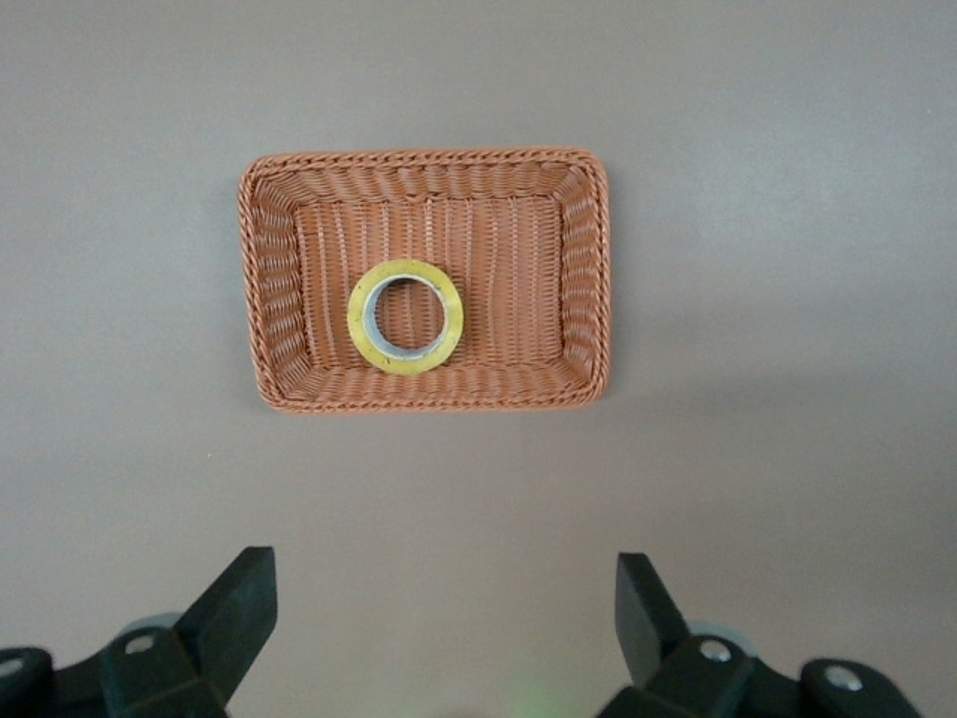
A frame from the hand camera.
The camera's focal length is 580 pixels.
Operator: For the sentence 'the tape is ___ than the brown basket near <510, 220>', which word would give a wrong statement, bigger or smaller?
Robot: bigger
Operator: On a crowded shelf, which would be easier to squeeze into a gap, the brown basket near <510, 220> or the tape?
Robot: the tape
